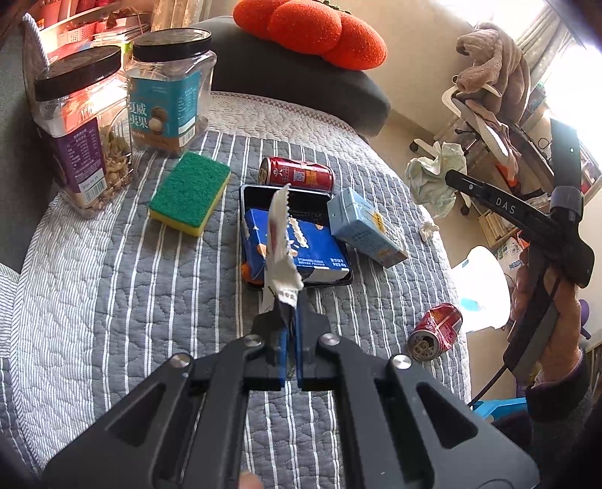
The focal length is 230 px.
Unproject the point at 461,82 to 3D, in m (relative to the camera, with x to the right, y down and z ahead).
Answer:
(0.819, -0.738, 0.689)

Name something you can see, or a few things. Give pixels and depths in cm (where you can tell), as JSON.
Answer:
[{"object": "blue snack box", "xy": [316, 248], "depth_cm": 20.5}, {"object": "light blue carton", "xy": [363, 229], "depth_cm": 22.6}, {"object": "green sponge", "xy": [189, 192], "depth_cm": 21.6}, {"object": "white snack wrapper", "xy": [280, 240]}, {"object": "crushed red can", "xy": [434, 331], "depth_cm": 22.3}, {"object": "black tray", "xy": [263, 196], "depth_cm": 25.2}]

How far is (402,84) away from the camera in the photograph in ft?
3.864

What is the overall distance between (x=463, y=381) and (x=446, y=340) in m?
0.130

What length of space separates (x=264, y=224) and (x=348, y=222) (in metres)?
0.084

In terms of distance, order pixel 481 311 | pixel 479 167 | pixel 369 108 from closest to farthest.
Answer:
pixel 481 311 → pixel 369 108 → pixel 479 167

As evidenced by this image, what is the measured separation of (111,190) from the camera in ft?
0.661

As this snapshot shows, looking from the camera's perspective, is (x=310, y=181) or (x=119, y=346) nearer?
(x=119, y=346)

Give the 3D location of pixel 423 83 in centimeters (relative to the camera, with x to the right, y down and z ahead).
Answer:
(91.3, -105.7, 113.7)

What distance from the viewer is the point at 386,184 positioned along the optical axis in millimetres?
390

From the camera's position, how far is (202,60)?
0.614ft

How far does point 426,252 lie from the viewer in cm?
34.9

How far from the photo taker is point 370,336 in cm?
23.9

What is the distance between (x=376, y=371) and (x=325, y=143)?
37.8 centimetres

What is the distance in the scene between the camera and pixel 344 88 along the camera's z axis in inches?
15.91

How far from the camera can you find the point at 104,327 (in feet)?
0.490

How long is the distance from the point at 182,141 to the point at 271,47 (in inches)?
11.10

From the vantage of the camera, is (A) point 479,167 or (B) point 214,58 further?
(A) point 479,167
